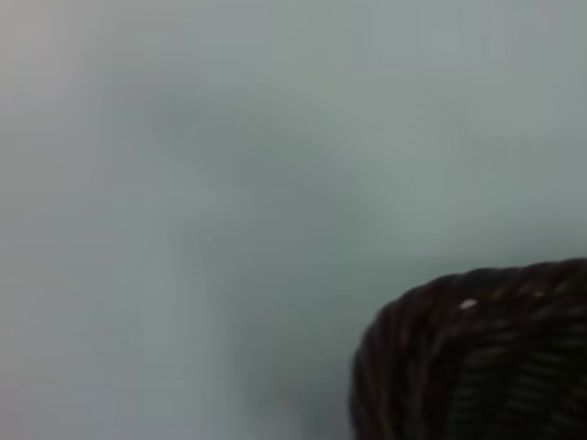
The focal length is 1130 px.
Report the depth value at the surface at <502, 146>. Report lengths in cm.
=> 42.8 cm
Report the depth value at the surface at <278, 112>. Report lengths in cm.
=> 42.0 cm
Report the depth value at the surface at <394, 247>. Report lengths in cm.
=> 39.8 cm
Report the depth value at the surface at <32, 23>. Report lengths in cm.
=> 42.7 cm
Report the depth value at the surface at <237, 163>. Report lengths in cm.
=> 40.6 cm
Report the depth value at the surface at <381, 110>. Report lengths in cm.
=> 42.8 cm
